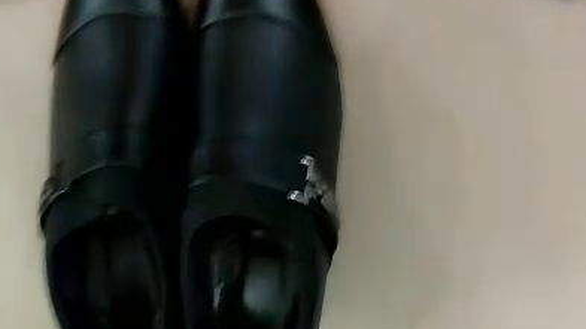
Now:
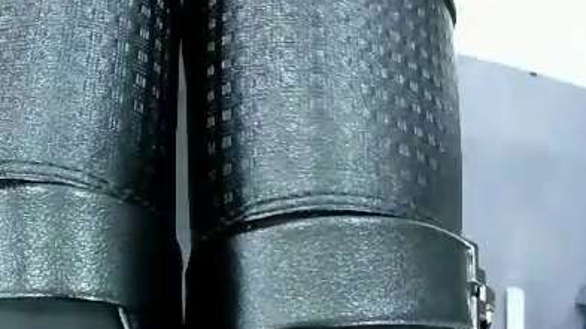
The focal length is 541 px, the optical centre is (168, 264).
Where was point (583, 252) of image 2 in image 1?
out of view
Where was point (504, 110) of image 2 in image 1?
out of view
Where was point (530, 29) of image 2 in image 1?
out of view
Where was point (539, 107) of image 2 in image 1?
out of view
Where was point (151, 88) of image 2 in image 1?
moved
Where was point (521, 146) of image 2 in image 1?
out of view
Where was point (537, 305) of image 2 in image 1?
out of view
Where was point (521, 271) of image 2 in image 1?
out of view
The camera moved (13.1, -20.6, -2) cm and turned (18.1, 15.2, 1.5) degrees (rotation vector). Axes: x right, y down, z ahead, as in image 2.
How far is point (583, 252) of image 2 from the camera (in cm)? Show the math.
In image 1: out of view, so can't triangulate
Depth by eye ~ 127.3 cm
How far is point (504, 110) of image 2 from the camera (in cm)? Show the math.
In image 1: out of view, so can't triangulate
Depth by eye ~ 127.2 cm
